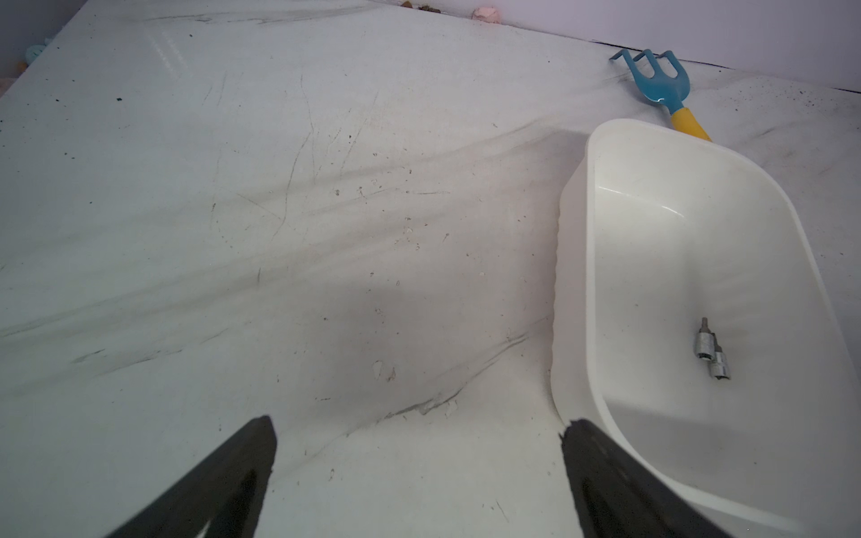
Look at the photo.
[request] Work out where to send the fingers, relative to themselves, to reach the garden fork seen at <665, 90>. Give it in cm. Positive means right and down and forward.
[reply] +28.0, -9.9, +33.4
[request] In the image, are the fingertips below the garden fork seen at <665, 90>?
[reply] yes
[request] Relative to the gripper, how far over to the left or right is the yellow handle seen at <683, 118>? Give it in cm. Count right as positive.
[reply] +28.7
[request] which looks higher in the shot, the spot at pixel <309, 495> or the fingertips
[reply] the fingertips
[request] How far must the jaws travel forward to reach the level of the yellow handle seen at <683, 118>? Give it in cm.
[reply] 30.3
